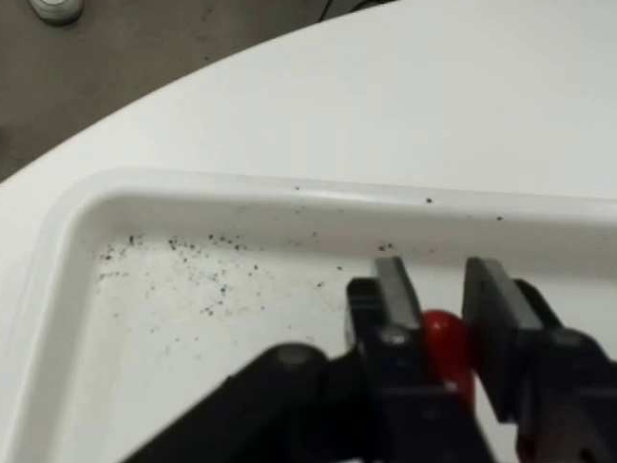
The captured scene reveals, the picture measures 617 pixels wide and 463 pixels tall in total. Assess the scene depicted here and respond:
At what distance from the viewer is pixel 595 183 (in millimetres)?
302

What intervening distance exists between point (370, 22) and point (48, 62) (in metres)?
1.118

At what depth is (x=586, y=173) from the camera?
0.999 feet

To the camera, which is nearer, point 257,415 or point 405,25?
point 257,415

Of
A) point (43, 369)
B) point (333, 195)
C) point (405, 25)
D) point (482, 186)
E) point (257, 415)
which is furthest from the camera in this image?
point (405, 25)

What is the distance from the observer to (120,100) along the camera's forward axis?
49.99 inches

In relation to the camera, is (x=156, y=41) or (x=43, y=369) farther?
(x=156, y=41)

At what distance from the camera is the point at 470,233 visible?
268 millimetres

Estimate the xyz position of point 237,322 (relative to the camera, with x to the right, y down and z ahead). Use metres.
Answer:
(-0.028, 0.035, 0.269)

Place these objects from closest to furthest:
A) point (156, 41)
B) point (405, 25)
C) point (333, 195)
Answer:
point (333, 195) → point (405, 25) → point (156, 41)

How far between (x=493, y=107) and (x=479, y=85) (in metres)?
0.014

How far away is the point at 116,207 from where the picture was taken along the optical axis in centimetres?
27.3

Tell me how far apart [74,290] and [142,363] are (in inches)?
1.48

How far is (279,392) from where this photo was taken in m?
0.110

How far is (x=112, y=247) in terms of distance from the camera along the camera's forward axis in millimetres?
282

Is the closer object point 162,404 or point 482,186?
point 162,404

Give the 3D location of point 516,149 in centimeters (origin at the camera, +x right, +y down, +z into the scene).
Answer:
(9.3, -3.7, 31.2)

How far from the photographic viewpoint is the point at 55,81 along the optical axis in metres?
1.292

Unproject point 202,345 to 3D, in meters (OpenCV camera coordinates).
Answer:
(-0.041, 0.043, 0.265)

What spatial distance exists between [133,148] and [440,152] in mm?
138

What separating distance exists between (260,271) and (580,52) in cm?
19.0

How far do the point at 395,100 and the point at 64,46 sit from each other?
116.3 cm

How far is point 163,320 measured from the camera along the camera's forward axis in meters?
0.270
